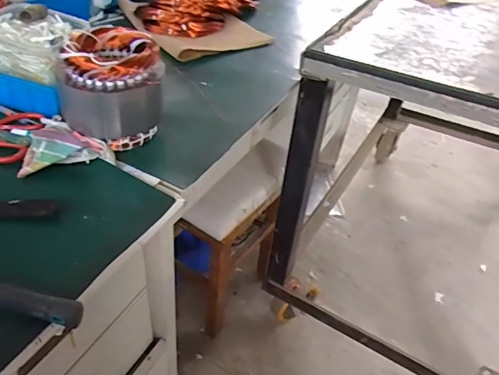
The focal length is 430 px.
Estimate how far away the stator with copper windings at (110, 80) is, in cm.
62.8
